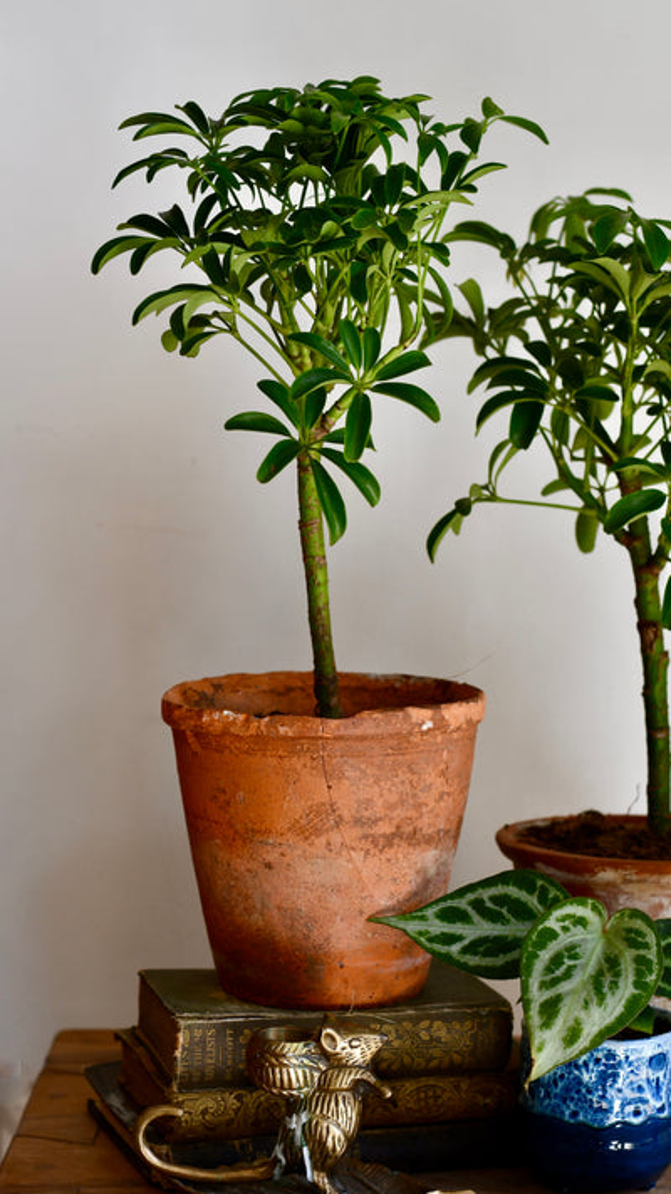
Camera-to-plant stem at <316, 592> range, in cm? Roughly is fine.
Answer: 100
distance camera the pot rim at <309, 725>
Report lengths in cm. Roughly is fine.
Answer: 95
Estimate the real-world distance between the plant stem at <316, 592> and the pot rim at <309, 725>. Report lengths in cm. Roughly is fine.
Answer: 9
